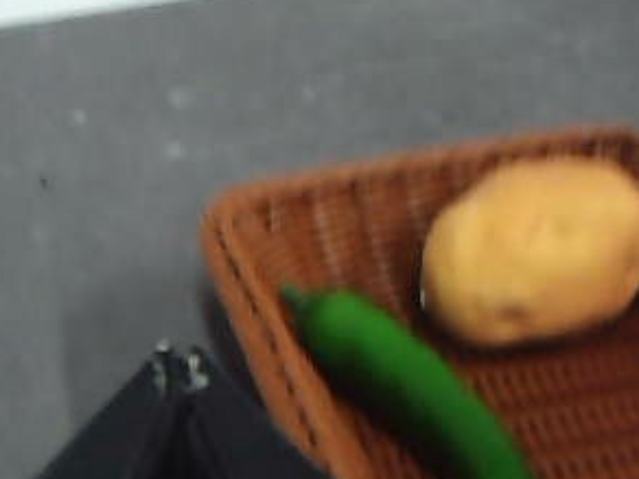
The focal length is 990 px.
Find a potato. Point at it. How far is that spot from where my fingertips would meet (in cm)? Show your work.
Where the fingertips would meet: at (177, 381), depth ≈ 13.3 cm
Potato: at (539, 252), depth ≈ 33.9 cm
Ahead = object depth − fingertip depth = 33.9 − 13.3 = 20.6 cm
Right of the fingertips ≈ 12.3 cm
Down from the fingertips ≈ -0.2 cm
Straight-line distance = √(ahead² + right² + down²) = √(20.6² + 12.3² + (-0.2)²) = 24.0 cm
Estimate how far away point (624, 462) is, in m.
0.319
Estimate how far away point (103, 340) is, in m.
0.420
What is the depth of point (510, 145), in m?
0.404
